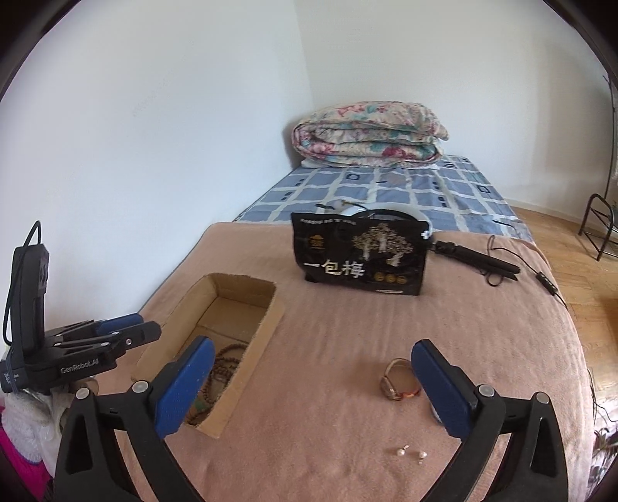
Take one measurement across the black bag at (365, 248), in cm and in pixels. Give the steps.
True size ≈ 23.6 cm
Edges: (292, 240), (427, 256)
Size in the image = √((427 - 292)² + (256 - 240)²) = 136 px
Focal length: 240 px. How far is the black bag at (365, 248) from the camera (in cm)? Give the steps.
Depth = focal length · true size / size in the image = 240 · 23.6 / 136 = 41.6 cm
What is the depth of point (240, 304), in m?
0.440
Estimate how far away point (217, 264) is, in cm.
56.8
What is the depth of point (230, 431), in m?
0.258
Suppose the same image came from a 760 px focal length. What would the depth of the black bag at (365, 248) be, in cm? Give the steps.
Depth = focal length · true size / size in the image = 760 · 23.6 / 136 = 131.9 cm
